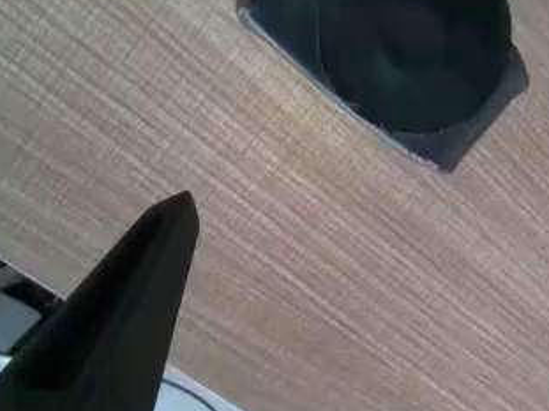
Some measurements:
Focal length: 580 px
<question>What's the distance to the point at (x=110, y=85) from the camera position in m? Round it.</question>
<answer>By my estimate, the point at (x=110, y=85) is 0.23 meters from the camera.</answer>
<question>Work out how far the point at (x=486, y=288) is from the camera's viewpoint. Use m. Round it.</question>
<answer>The z-distance from the camera to the point at (x=486, y=288) is 0.24 meters.</answer>
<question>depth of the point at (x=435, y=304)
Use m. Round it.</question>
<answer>In camera coordinates, the point at (x=435, y=304) has a depth of 0.24 meters.</answer>
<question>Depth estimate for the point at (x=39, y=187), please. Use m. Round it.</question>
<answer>The image puts the point at (x=39, y=187) at a depth of 0.24 meters.</answer>
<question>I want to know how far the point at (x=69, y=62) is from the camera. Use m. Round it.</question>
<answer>The range from the camera to the point at (x=69, y=62) is 0.23 meters.</answer>
